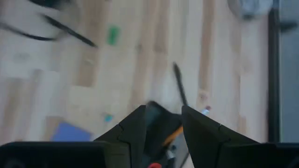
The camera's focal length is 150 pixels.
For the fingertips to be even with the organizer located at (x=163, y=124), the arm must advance 220 millimetres.
